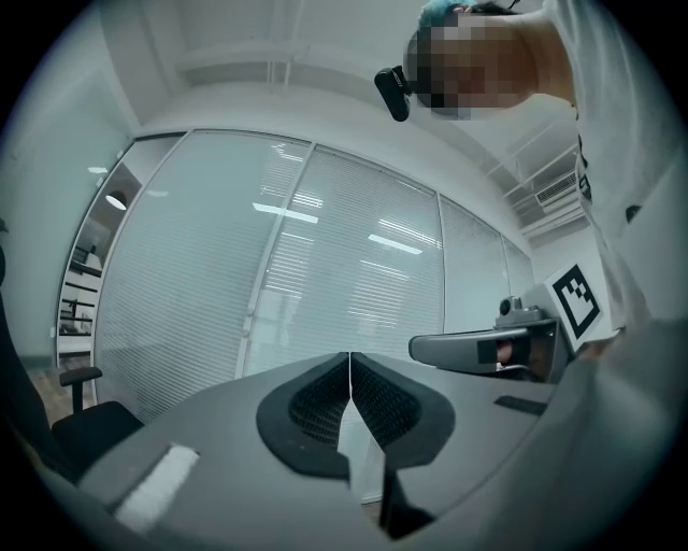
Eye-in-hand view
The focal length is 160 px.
Can the camera see the blinds right now? Answer yes or no.
yes
how far the surface at x=468, y=284 from the surface at x=471, y=240
44.2 centimetres
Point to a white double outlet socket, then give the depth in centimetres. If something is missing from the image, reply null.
null
Range to the surface at x=215, y=267?
64.6 centimetres
